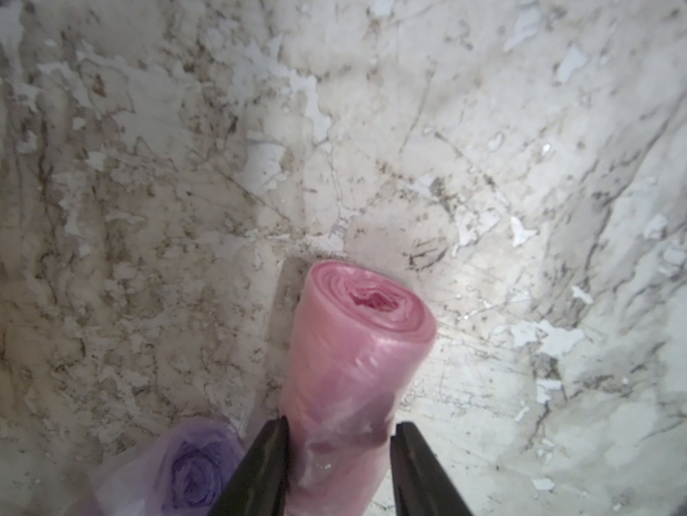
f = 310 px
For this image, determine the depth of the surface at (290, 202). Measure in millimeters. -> About 95 mm.
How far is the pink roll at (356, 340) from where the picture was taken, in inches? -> About 2.9 in.
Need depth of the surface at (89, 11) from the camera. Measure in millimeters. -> About 85 mm.
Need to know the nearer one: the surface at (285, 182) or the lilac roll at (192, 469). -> The surface at (285, 182).
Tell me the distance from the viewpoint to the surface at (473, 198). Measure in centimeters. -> About 8.9 cm.
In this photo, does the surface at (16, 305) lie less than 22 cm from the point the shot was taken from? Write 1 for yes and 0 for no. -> 1
